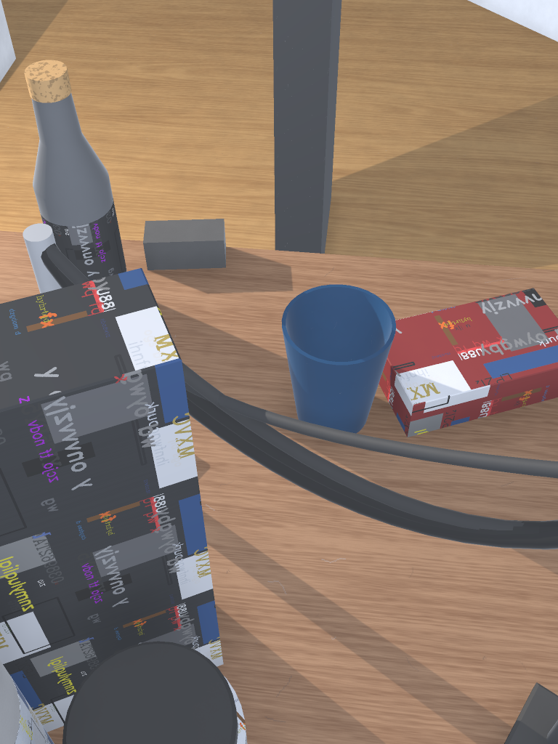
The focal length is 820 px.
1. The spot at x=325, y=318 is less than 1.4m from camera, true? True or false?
true
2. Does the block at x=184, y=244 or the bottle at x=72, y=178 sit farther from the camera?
The block, by depth.
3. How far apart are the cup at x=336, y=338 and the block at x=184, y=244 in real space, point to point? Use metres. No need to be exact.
Around 0.20m.
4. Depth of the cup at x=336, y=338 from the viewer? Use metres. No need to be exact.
It's about 0.65m away.
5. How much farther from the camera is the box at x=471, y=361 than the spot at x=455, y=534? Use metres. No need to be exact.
0.25m, approximately.
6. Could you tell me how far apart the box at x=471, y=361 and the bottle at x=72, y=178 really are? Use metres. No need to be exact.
The distance is about 0.34m.
